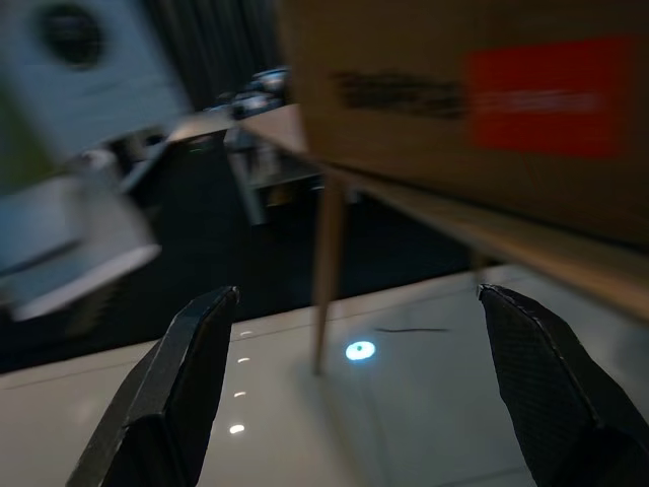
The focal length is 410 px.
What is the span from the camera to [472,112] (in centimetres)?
31.7

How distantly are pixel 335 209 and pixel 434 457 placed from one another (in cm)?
53.1

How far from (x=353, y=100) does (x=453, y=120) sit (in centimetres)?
12.1

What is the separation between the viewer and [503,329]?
0.096 m

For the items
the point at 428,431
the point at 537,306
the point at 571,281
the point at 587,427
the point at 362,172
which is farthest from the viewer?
the point at 428,431

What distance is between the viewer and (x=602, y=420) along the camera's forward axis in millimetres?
65

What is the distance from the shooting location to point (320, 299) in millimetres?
909

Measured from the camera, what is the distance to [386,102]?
385mm

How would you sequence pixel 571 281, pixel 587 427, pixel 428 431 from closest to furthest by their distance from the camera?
pixel 587 427, pixel 571 281, pixel 428 431

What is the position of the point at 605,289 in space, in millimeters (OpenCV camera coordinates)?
(166, 32, 245)

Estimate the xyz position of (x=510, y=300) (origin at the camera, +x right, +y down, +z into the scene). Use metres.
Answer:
(0.042, 0.015, 0.095)

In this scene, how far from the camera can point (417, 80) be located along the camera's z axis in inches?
13.64

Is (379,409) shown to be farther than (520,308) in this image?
Yes

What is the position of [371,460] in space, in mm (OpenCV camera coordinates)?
(95, 455, 835)

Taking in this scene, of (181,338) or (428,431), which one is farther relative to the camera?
(428,431)

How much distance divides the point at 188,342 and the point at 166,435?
17 millimetres

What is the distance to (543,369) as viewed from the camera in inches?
3.08

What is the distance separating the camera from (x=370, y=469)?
82.1 centimetres

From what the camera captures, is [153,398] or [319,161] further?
[319,161]

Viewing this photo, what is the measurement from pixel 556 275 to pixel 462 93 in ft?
0.489

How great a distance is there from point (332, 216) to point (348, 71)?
0.426 m

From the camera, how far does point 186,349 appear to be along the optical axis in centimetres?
7.6

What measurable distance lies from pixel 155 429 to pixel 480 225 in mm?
304
